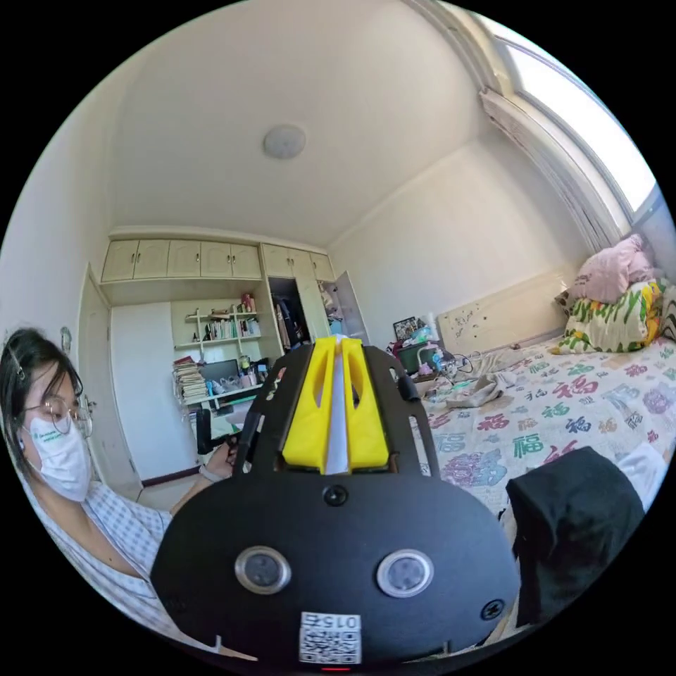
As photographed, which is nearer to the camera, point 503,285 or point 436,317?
point 503,285

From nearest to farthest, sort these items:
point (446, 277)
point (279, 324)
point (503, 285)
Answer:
point (503, 285) < point (446, 277) < point (279, 324)

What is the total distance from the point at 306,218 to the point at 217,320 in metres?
2.169

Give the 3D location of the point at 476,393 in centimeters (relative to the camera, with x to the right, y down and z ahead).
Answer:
(75.0, 28.7, 89.8)

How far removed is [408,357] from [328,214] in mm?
2509

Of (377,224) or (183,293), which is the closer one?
(183,293)

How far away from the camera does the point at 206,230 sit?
7.500 feet

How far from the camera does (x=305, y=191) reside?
2.262 meters

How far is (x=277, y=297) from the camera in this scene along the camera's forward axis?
9.933 feet

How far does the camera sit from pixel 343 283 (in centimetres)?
355.4

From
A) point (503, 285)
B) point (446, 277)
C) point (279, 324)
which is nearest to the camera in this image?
point (503, 285)

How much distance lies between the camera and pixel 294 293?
3.230 meters

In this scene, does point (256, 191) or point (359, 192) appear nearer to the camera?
point (256, 191)

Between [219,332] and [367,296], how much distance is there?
2451mm

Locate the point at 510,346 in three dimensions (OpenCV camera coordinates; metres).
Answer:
(1.935, 0.058, 1.716)

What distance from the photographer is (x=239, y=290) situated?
9.545 ft

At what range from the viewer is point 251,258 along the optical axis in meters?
2.792

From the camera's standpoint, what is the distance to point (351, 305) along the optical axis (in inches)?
136.62

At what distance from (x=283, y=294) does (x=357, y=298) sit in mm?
1279

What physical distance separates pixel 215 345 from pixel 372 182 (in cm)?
337.6

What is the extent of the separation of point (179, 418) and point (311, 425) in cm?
317.3

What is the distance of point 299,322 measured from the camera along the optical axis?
3136 millimetres

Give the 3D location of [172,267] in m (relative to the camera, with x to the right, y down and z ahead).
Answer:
(-2.230, -0.981, 2.001)
